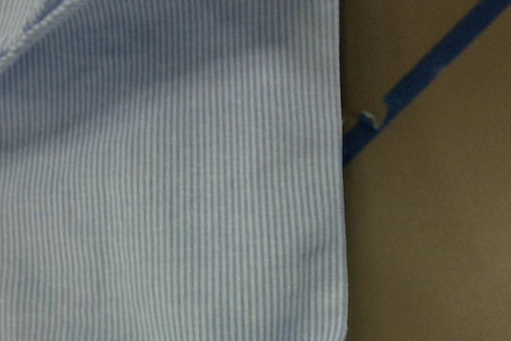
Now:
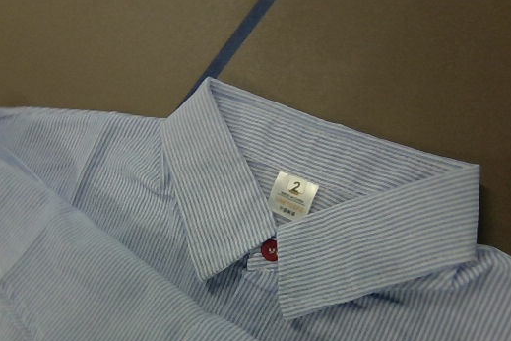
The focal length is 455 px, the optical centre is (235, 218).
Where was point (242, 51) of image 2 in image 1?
out of view
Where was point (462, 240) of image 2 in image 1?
out of view
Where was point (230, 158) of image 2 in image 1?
out of view
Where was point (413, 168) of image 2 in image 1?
out of view
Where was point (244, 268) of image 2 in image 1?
out of view
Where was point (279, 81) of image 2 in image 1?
out of view
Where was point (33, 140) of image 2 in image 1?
out of view
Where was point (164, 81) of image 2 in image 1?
out of view
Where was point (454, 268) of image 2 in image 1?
out of view
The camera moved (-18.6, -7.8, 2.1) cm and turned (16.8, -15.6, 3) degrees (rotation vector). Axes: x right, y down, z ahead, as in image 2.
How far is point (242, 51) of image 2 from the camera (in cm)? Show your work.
In image 1: out of view, so can't triangulate
Estimated depth ≈ 28.9 cm
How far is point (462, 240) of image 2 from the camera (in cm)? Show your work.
In image 1: out of view, so can't triangulate
Estimated depth ≈ 22.8 cm
